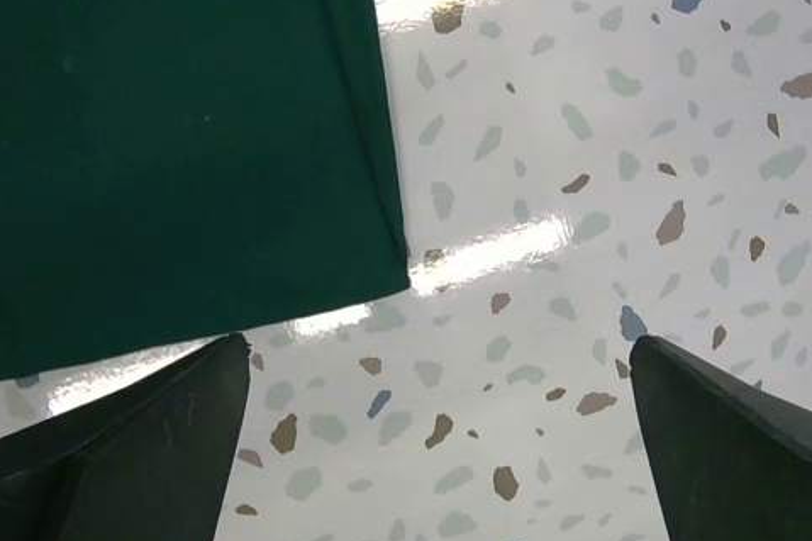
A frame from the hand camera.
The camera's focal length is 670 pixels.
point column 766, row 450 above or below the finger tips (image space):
below
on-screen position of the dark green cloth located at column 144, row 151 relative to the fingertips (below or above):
above
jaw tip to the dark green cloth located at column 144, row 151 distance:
18.4 cm
